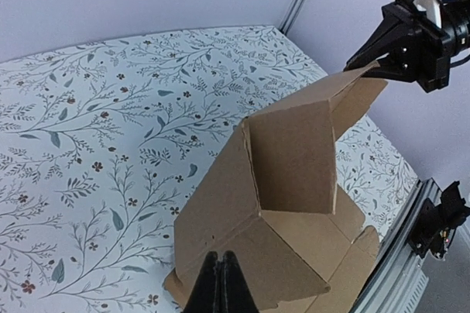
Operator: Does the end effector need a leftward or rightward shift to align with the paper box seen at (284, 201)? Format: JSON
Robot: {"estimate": "right"}
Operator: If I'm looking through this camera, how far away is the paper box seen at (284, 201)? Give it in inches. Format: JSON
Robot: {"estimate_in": 6.3}
